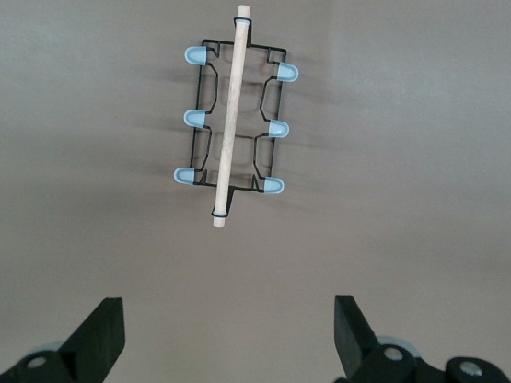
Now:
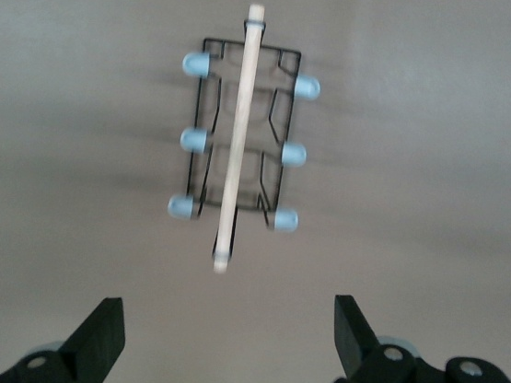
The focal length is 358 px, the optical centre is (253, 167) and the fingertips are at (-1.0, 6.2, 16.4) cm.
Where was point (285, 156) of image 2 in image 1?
[271, 129]
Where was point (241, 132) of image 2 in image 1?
[233, 108]
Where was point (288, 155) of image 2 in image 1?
[274, 129]
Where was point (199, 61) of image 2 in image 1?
[198, 52]
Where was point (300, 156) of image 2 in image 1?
[284, 129]
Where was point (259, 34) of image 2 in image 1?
[246, 28]
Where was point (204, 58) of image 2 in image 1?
[202, 50]
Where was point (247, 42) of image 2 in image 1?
[236, 35]
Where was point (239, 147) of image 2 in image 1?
[232, 120]
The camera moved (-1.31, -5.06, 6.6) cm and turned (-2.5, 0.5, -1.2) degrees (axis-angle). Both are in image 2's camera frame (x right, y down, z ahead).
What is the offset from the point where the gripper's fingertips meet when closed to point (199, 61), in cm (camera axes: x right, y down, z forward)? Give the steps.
Match in image 1: (198, 52)
Lens distortion: small
With the camera's turn undone = (198, 52) rotated by (2.5, -0.5, 1.2) degrees = (197, 33)
Shift in y = 33 - 61 = -28 px
Pixels from centre = 33 - 167 = -134 px
Depth = (focal length * move down - pixels from centre * move ahead) / shift = (358 * (-5.06) - (-134) * 6.6) / (-28) = (-1811.48 - (-884.4)) / (-28) = -927.08 / (-28) = 33.1 cm
Right of the camera = (x - centre x) * depth / focal length = (199 - 253) * 33.1 / 358 = -5.0 cm
Down from the camera = (y - centre y) * depth / focal length = (61 - 167) * 33.1 / 358 = -9.8 cm
Offset = (right, down, depth) - fingertips = (-5.0, -9.8, 33.1) - (-1.0, 6.2, 16.4) = (-4.0, -16.0, 16.7) cm
Between the fingers? no
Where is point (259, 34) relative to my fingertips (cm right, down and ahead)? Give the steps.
Match in image 1: (246, 28)
Lens distortion: small
With the camera's turn undone = (246, 28) rotated by (2.5, -0.5, 1.2) degrees = (246, 10)
Shift in y = 10 - 34 = -24 px
Pixels from centre = 10 - 167 = -157 px
Depth = (focal length * move down - pixels from centre * move ahead) / shift = (358 * (-5.06) - (-157) * 6.6) / (-24) = (-1811.48 - (-1036.2)) / (-24) = -775.28 / (-24) = 32.3 cm
Right of the camera = (x - centre x) * depth / focal length = (259 - 253) * 32.3 / 358 = 0.5 cm
Down from the camera = (y - centre y) * depth / focal length = (34 - 167) * 32.3 / 358 = -12.0 cm
Offset = (right, down, depth) - fingertips = (0.5, -12.0, 32.3) - (-1.0, 6.2, 16.4) = (1.5, -18.2, 15.9) cm
Between the fingers? no
